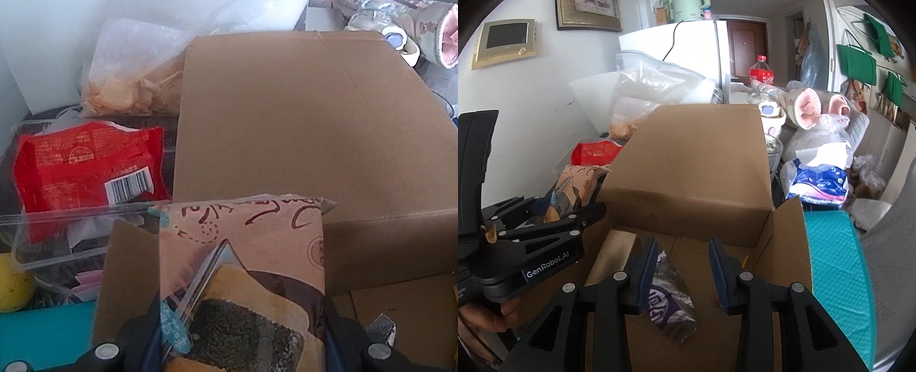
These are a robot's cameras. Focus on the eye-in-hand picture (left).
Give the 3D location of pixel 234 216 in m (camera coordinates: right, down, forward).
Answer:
(0.002, 0.009, 0.101)

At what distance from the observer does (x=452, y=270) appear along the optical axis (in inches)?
8.77

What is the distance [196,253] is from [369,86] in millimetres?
230

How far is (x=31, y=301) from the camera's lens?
0.769 ft

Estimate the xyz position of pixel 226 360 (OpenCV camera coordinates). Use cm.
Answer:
(-0.1, 4.9, 7.9)

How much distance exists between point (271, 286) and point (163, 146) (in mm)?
205

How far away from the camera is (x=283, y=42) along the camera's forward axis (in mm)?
306

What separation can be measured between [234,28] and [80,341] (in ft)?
1.107

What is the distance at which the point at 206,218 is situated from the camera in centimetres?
10.0

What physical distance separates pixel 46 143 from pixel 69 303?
14.0 centimetres

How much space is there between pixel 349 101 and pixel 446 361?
8.63 inches

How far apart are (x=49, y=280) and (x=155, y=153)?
0.147m

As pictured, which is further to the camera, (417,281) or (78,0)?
(78,0)

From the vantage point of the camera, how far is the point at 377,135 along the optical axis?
0.211 metres

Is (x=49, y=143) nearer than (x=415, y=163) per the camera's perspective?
No

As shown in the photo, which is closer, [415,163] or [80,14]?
[415,163]

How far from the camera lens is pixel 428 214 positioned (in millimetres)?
169

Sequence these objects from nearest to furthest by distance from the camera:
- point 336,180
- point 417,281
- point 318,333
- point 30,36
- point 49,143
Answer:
1. point 318,333
2. point 336,180
3. point 417,281
4. point 49,143
5. point 30,36

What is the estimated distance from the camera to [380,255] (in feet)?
0.627

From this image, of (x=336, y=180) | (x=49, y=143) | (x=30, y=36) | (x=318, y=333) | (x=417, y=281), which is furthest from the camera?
(x=30, y=36)

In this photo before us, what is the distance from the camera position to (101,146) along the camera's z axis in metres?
0.266

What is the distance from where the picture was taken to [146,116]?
30.4 cm

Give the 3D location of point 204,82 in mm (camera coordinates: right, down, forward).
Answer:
(-21, -88, 261)
